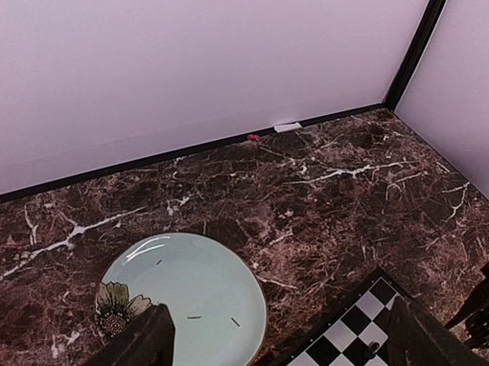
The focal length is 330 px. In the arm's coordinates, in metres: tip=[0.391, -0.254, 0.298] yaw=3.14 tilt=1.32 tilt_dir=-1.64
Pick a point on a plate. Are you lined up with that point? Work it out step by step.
Plate: pixel (187, 271)
Where the gripper would land if lowered straight down: below the image
Error right in the image ~ -0.048 m
Error up in the image ~ 0.161 m
Image right, in the arm's axes = (cos(yaw), sin(yaw)) = (cos(3.14), sin(3.14)) = (-1.000, 0.002)
Image up, in the arm's axes = (-sin(yaw), cos(yaw)) = (-0.002, -1.000)
Move = error right * image right + error up * image up = -0.048 * (-1.000, 0.002) + 0.161 * (-0.002, -1.000) = (0.048, -0.161) m
Goal = tip + move = (0.391, -0.254) + (0.048, -0.161) = (0.439, -0.415) m
Distance to move = sqrt(0.048**2 + (-0.161)**2) = 0.168 m
Lined up (within 0.02 m)? 0.168 >= 0.02, so no
